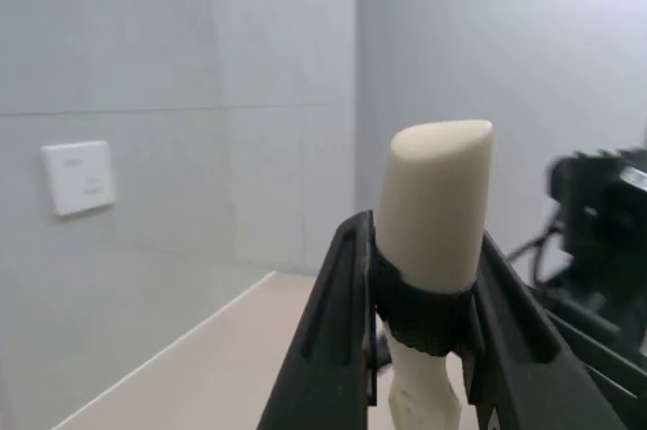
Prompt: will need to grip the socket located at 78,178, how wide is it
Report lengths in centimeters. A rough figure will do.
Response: 9

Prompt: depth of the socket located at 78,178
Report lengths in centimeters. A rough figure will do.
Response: 58

